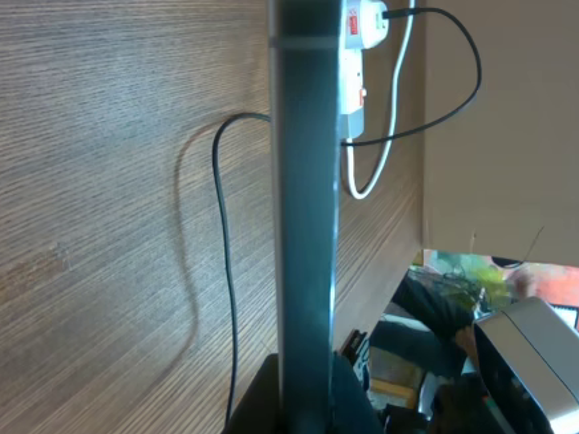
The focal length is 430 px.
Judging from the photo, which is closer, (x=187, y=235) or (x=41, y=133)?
(x=41, y=133)

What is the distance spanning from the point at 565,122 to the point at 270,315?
638 mm

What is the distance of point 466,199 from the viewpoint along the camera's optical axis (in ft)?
2.867

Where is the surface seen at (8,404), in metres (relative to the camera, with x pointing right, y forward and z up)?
(-0.146, 0.226, -0.098)

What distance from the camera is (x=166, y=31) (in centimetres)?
28.5

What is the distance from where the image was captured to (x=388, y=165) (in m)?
0.698

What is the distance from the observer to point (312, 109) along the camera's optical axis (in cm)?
5.1

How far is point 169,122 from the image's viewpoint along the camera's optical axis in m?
0.296

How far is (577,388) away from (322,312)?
3.46 inches

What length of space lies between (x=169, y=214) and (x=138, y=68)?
97 mm

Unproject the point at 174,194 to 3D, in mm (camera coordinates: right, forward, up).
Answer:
(-81, 308, 16)

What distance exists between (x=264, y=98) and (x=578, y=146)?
633 mm

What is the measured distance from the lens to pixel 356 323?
0.664 metres

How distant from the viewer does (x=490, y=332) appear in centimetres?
12.6

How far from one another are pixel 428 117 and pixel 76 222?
0.749 meters

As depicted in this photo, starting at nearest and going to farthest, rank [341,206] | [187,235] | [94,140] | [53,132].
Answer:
1. [53,132]
2. [94,140]
3. [187,235]
4. [341,206]

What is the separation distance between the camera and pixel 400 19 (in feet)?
2.177

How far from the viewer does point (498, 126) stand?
78.7 cm

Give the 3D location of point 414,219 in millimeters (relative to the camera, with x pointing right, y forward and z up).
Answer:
(261, 884, -6)

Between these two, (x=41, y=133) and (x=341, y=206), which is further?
(x=341, y=206)

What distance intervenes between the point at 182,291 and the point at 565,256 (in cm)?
79.2

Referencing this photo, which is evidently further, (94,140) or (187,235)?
(187,235)

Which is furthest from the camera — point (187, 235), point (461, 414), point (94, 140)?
point (187, 235)
